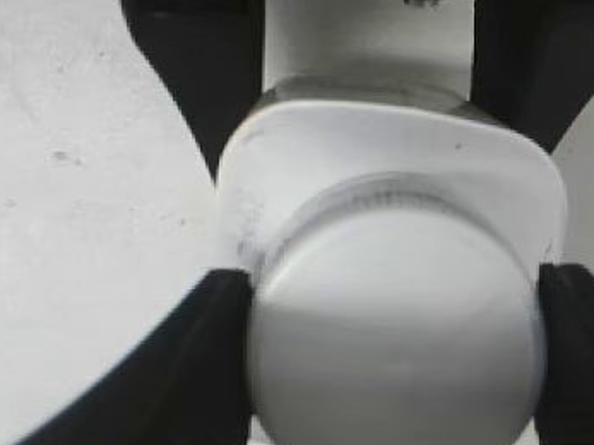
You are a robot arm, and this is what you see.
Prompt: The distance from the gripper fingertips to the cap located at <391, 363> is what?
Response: About 2.2 centimetres.

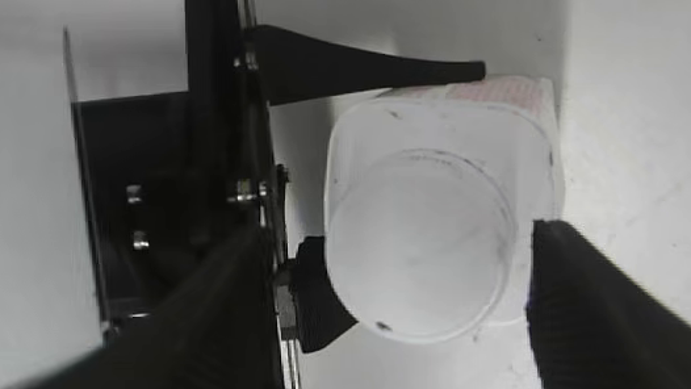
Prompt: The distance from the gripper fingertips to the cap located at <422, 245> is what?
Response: About 0.6 centimetres.

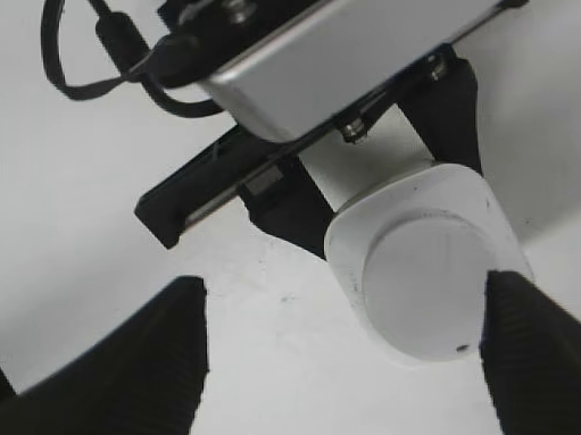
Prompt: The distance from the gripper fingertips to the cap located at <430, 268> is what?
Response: About 3.0 centimetres.

